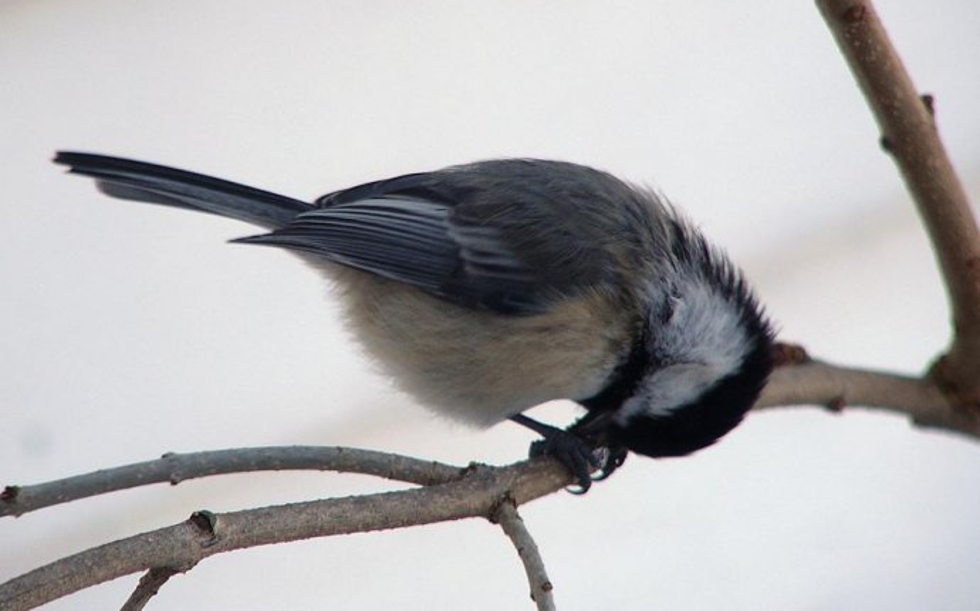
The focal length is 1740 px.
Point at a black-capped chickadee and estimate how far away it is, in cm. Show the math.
Location: (514, 294)
Edge pixels: (60, 152), (764, 374)
Apparent size = √((764 − 60)² + (374 − 152)²) = 738 px
Actual size ≈ 12.2 cm
Distance from the camera = focal length × actual size ÷ apparent size = 1740 × 12.2 ÷ 738 = 28.8 cm
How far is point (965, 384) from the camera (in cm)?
30.4
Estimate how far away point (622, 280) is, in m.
0.28
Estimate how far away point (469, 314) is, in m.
0.29
